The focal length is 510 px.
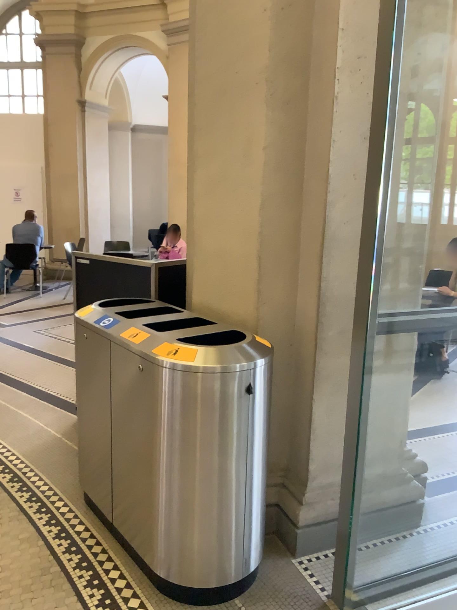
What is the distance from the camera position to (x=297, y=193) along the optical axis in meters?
2.22

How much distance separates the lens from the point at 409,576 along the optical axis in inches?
85.6

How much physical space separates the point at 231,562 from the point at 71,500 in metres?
1.06

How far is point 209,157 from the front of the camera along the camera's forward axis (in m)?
2.46

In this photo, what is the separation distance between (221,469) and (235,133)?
144cm

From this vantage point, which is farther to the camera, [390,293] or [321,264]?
[390,293]

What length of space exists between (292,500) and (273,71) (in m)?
1.89

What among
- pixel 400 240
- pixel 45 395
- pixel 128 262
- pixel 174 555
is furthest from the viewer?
pixel 45 395

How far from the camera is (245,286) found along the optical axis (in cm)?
235

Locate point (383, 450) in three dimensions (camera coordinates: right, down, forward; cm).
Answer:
(75, 72, 248)

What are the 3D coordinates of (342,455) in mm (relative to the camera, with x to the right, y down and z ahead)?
(431, 577, 1935)

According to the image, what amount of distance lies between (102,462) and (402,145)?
201 cm

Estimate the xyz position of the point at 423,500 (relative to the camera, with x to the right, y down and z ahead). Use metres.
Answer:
(1.03, 1.05, 2.71)

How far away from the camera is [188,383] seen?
1791 millimetres

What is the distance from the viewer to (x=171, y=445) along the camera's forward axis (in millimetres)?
1850

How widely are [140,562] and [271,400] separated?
907mm

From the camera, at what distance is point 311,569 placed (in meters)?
2.18

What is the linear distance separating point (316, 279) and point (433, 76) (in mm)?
980

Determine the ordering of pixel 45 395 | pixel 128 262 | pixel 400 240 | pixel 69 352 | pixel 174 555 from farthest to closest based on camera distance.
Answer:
pixel 69 352
pixel 45 395
pixel 128 262
pixel 400 240
pixel 174 555

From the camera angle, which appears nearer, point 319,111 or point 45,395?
point 319,111

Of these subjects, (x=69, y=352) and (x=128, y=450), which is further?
(x=69, y=352)

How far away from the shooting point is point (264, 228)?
7.31ft

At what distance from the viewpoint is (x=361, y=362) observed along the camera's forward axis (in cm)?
178
